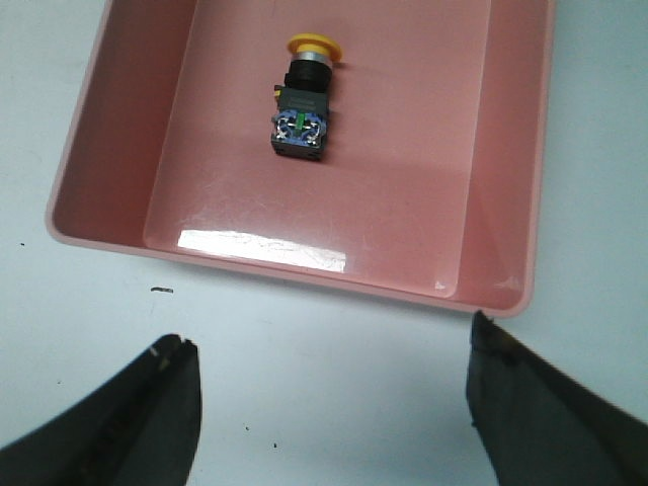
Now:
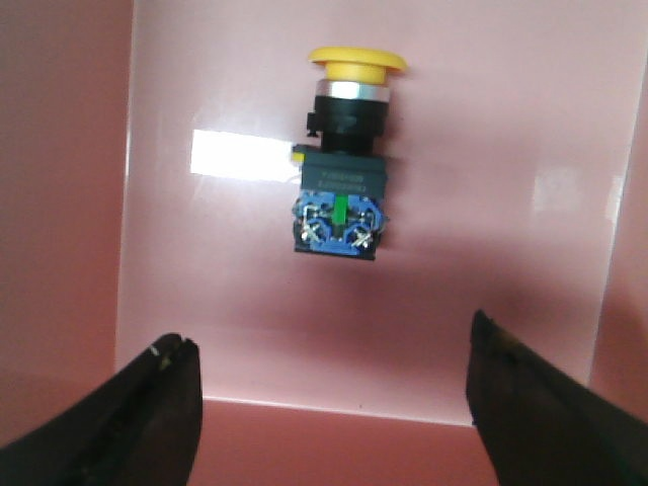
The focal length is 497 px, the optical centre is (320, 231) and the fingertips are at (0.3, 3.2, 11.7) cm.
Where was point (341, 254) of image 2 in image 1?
[299, 146]
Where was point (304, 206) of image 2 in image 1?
[279, 117]
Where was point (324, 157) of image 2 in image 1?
[293, 91]
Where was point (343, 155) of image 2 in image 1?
[304, 91]
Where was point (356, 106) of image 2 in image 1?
[313, 65]
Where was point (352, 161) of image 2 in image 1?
[309, 94]
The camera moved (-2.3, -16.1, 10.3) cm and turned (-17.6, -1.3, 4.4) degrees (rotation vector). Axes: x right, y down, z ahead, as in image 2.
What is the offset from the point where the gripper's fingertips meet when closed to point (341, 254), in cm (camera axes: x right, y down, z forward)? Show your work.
Match in image 1: (299, 146)
Lens distortion: small
Without the rotation = (299, 146) rotated by (17.6, 1.3, -4.4) degrees = (295, -24)
Shift in y = -24 − 254 = -278 px
Pixels from centre = -24 − 231 = -255 px
Depth = (focal length × move down − pixels from centre × move ahead) ÷ shift = (497 × (-16.1) − (-255) × 10.3) ÷ (-278) = (-8001.7 − (-2626.5)) ÷ (-278) = -5375.2 ÷ (-278) = 19.3 cm
Right of the camera = (x − centre x) × depth ÷ focal length = (341 − 320) × 19.3 ÷ 497 = 0.8 cm
Down from the camera = (y − centre y) × depth ÷ focal length = (254 − 231) × 19.3 ÷ 497 = 0.9 cm
Offset = (right, down, depth) − fingertips = (0.8, 0.9, 19.3) − (0.3, 3.2, 11.7) = (0.5, -2.3, 7.6) cm
If I closed now, would that point be between the fingertips? no
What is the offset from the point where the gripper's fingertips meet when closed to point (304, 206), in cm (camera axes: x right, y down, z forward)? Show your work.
Match in image 1: (279, 117)
Lens distortion: small
Without the rotation = (279, 117) rotated by (17.6, 1.3, -4.4) degrees = (270, -58)
Shift in y = -58 − 206 = -264 px
Pixels from centre = -58 − 231 = -289 px
Depth = (focal length × move down − pixels from centre × move ahead) ÷ shift = (497 × (-16.1) − (-289) × 10.3) ÷ (-264) = (-8001.7 − (-2976.7)) ÷ (-264) = -5025 ÷ (-264) = 19.0 cm
Right of the camera = (x − centre x) × depth ÷ focal length = (304 − 320) × 19.0 ÷ 497 = -0.6 cm
Down from the camera = (y − centre y) × depth ÷ focal length = (206 − 231) × 19.0 ÷ 497 = -1.0 cm
Offset = (right, down, depth) − fingertips = (-0.6, -1.0, 19.0) − (0.3, 3.2, 11.7) = (-0.9, -4.2, 7.3) cm
If I closed now, would that point be between the fingertips? no
